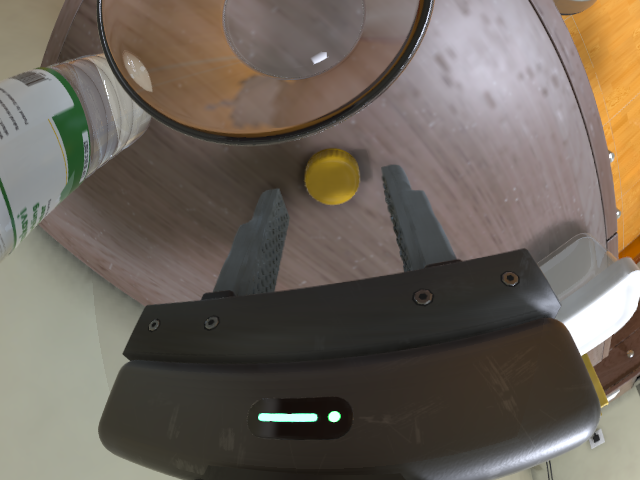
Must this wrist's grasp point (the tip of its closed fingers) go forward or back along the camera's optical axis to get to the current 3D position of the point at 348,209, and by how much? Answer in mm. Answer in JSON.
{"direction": "forward", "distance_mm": 33}

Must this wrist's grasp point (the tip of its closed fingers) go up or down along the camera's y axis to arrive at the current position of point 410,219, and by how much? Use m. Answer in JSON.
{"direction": "down", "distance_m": 0.017}

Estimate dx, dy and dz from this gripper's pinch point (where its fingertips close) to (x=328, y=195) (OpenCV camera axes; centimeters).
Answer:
(-0.2, -0.1, 1.3)

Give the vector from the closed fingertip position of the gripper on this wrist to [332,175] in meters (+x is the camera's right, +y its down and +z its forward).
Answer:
(0.000, -0.011, 0.005)

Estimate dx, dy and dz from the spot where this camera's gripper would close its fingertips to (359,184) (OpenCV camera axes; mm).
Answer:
(17, -9, 22)

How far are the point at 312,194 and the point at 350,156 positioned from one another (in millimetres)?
30

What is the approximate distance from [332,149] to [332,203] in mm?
31

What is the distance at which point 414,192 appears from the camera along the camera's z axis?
0.113 meters

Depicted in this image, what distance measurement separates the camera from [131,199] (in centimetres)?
18.3

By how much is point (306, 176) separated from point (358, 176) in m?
0.028

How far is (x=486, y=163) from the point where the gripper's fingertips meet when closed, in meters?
0.100

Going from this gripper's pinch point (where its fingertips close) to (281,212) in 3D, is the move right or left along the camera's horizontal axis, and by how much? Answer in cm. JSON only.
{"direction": "left", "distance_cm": 2.6}

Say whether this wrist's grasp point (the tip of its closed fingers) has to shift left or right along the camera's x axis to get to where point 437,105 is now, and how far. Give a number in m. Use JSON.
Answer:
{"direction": "right", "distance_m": 0.057}

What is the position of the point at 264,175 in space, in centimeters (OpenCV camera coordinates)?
(-3.3, -3.9, 17.1)

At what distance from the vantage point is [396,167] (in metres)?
0.134

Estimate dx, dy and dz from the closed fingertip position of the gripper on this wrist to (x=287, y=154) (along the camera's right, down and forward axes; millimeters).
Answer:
(-25, -25, 11)

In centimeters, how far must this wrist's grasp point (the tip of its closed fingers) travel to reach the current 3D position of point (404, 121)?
5.7

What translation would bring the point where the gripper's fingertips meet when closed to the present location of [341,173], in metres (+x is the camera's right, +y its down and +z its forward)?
(0.005, -0.012, 0.004)

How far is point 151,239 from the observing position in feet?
0.676

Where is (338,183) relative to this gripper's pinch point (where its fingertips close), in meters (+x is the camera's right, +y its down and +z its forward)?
(0.003, -0.007, 0.008)
